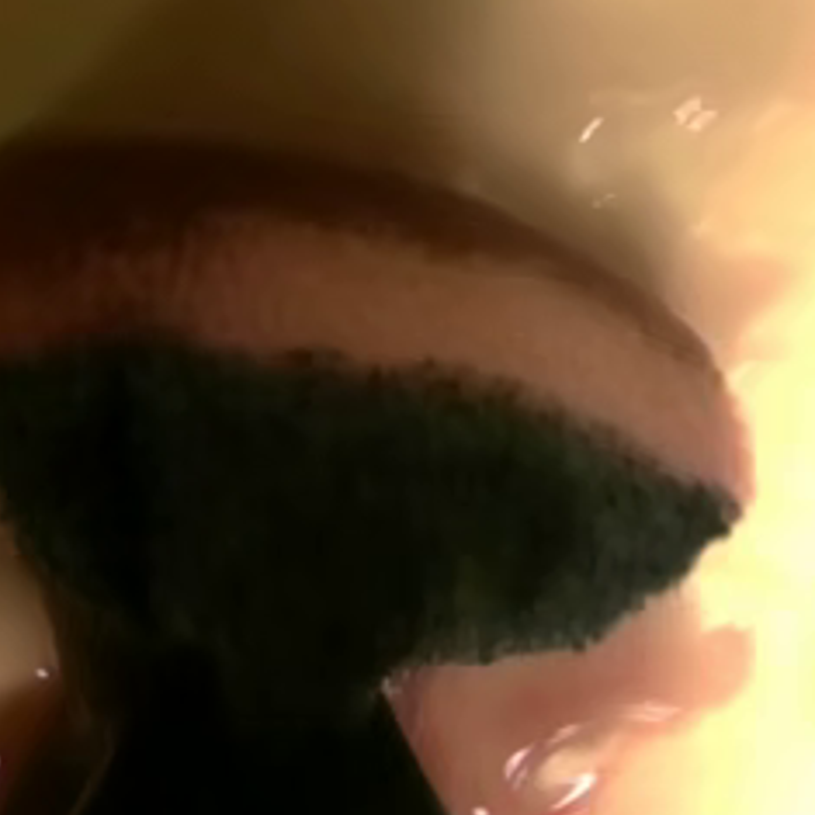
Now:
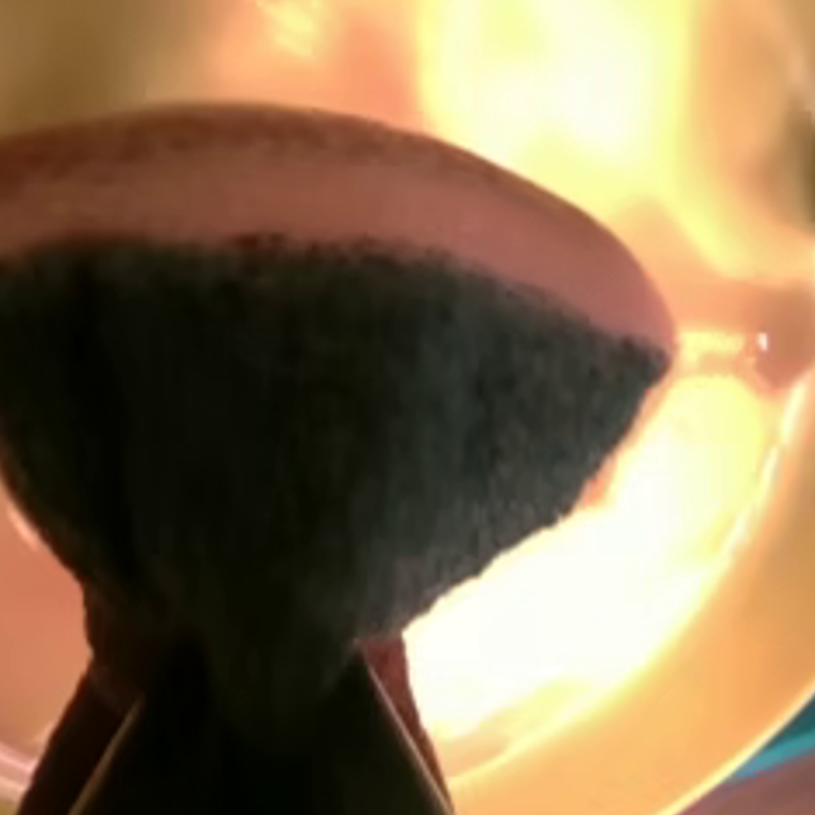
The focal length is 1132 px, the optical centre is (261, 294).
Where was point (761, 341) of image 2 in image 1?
out of view
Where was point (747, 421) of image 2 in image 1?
out of view
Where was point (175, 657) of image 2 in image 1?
on the gripper
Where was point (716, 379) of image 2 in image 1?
out of view
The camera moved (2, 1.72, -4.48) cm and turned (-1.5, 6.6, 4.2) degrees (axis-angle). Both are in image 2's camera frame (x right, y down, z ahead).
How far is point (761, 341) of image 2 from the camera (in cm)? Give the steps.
Same point in image 1: out of view, so can't triangulate
Depth by eye ≈ 16.4 cm
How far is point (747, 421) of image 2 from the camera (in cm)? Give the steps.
Same point in image 1: out of view, so can't triangulate
Depth by eye ≈ 17.0 cm
